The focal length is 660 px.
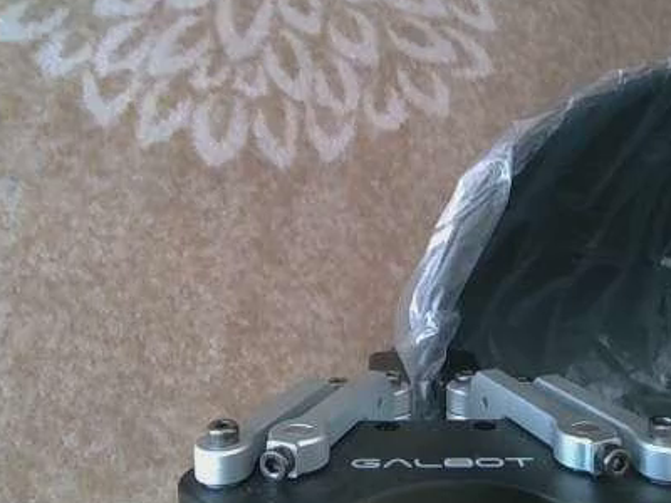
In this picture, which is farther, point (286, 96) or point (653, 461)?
point (286, 96)

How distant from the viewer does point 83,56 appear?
49.7 cm

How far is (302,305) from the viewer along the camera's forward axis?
0.47 metres

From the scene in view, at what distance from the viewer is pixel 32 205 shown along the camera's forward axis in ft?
1.52

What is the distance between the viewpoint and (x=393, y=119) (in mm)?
517

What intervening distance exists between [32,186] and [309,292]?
8.02 inches

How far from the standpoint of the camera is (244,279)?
1.543 feet

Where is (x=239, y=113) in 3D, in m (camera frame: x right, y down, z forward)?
(-0.072, -0.105, 0.501)

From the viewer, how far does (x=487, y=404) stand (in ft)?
0.53

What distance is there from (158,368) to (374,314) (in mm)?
150

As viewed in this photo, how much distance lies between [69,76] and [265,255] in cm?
19.7

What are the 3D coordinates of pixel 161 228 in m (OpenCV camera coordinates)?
(-0.120, -0.016, 0.472)

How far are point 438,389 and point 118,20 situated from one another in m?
0.44

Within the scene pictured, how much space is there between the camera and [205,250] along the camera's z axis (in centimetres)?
47.2

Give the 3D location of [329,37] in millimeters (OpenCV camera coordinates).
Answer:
(-5, -174, 529)

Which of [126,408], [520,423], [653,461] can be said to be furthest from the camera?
[126,408]

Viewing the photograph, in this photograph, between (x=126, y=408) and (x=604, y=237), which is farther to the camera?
(x=126, y=408)

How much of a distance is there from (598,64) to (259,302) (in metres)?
0.36

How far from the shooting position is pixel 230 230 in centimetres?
47.8

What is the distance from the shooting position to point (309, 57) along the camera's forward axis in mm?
521

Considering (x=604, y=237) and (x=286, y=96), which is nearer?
(x=604, y=237)

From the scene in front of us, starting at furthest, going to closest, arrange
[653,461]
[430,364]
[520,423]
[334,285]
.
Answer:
[334,285]
[430,364]
[520,423]
[653,461]

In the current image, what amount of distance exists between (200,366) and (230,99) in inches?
7.81
